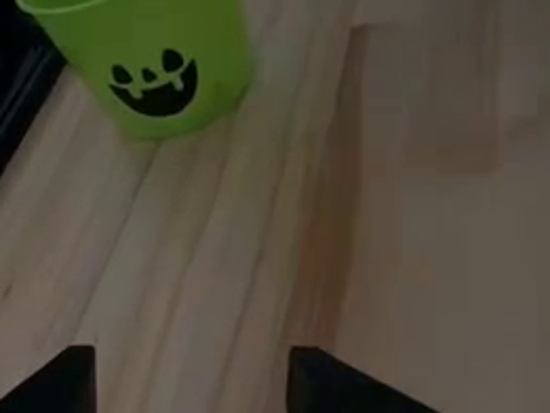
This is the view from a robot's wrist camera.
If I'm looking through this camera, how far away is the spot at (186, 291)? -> 37.6 centimeters
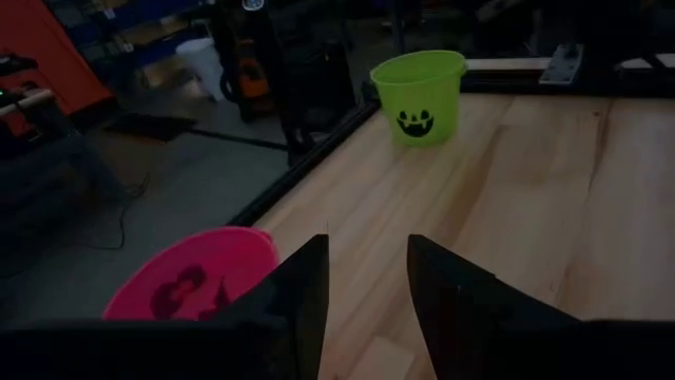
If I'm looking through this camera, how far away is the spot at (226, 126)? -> 316.3 centimeters
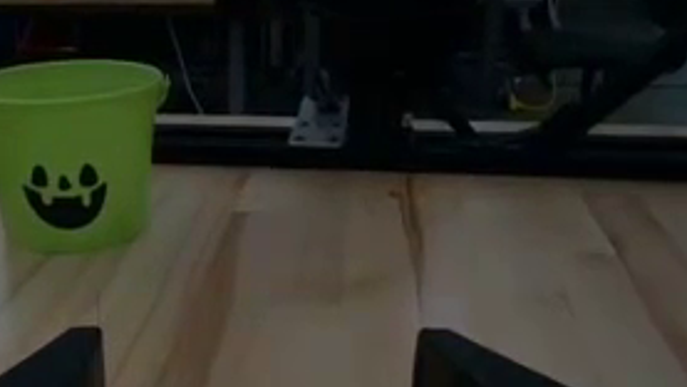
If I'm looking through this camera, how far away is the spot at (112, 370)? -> 42.6 centimeters
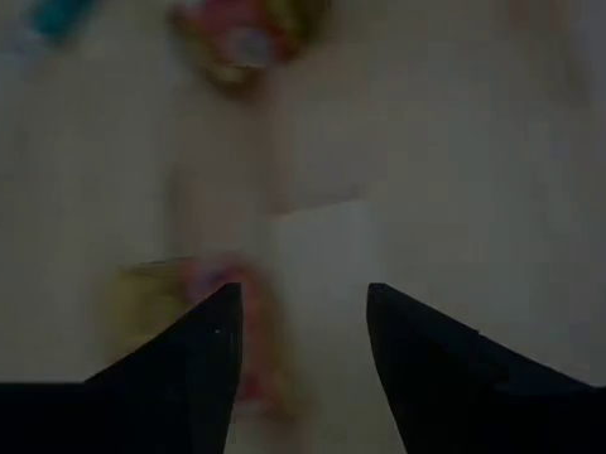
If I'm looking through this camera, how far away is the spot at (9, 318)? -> 18.8 centimeters
